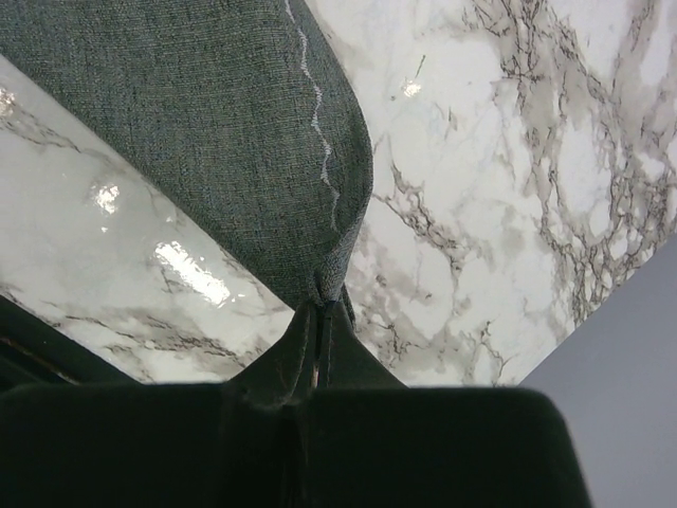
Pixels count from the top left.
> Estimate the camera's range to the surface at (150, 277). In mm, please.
About 234mm
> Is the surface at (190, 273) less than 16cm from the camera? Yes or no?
No
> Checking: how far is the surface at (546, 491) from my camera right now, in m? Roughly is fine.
About 0.03m
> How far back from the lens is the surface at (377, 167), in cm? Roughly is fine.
About 26cm
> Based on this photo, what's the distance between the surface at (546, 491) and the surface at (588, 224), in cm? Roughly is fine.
About 38cm
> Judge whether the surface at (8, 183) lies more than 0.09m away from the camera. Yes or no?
Yes
